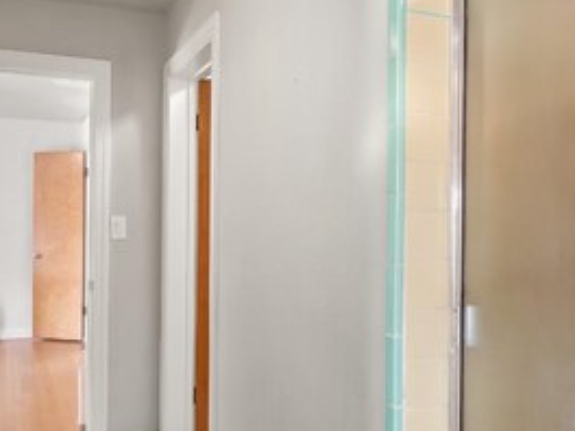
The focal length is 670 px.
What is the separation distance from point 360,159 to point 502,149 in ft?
1.16

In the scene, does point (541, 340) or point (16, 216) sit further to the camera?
point (16, 216)

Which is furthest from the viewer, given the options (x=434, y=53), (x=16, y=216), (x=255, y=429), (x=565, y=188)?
(x=16, y=216)

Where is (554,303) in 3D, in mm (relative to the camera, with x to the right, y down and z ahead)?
(518, 174, 1326)

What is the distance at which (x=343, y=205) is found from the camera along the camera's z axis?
5.76 ft

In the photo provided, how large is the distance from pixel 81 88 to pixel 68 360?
249cm

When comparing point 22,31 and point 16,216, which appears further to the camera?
point 16,216

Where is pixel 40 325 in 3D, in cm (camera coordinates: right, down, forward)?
(-268, 120, 707)

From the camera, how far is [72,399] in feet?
15.2

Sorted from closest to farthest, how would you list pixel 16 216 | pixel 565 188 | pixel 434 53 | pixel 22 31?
1. pixel 565 188
2. pixel 434 53
3. pixel 22 31
4. pixel 16 216

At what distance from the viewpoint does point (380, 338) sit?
1.57 metres

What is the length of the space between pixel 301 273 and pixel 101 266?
1857 mm

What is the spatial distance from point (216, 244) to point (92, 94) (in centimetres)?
133

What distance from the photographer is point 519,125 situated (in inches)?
55.8

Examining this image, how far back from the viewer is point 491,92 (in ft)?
4.90

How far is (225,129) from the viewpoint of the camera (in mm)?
2653

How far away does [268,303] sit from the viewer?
220 centimetres

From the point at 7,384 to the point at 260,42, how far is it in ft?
12.8

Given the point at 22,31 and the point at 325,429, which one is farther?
the point at 22,31

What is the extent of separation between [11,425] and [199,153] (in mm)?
2067

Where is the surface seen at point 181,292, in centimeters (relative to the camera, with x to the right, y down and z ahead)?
(-56, 41, 350)

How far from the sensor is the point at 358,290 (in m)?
1.67

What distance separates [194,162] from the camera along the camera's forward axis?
3.46 m
